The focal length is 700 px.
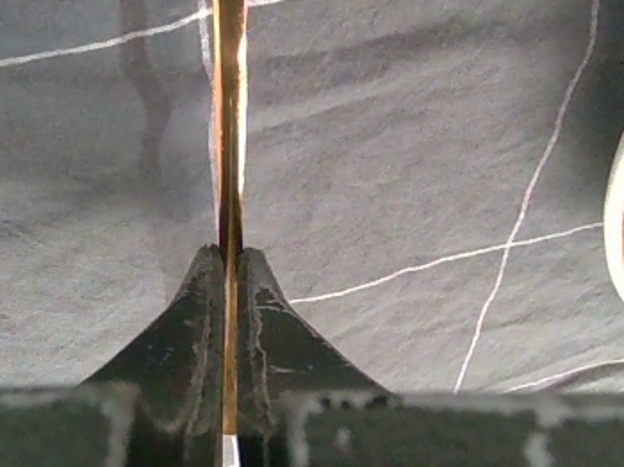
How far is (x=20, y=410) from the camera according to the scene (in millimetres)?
33

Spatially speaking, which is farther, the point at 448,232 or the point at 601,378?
the point at 601,378

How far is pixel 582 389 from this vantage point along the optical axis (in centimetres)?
31.1

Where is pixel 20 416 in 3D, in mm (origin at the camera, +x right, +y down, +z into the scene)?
(-14, 9, 33)

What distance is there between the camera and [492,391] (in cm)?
28.7

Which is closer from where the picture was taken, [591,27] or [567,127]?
[591,27]

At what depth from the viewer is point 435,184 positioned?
179 millimetres

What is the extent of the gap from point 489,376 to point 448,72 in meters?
0.16

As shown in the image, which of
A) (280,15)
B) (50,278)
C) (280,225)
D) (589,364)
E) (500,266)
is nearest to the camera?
(280,15)

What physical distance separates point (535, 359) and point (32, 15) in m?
0.23

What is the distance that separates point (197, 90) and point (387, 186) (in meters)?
0.06

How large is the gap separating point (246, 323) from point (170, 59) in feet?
0.16

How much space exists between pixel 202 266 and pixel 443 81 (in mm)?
66

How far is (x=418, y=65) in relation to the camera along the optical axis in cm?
14.6

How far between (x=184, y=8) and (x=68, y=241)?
0.06 meters

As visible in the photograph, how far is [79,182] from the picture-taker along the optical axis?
13.1cm

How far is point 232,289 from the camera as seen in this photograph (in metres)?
0.12

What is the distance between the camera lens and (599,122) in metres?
0.18

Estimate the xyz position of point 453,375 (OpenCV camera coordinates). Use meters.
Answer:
(0.051, 0.051, 0.266)

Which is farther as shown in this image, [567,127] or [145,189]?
[567,127]

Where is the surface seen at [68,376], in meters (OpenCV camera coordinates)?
(-0.063, 0.037, 0.177)

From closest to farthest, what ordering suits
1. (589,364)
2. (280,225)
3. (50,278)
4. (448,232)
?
(50,278)
(280,225)
(448,232)
(589,364)

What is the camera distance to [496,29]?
146 millimetres
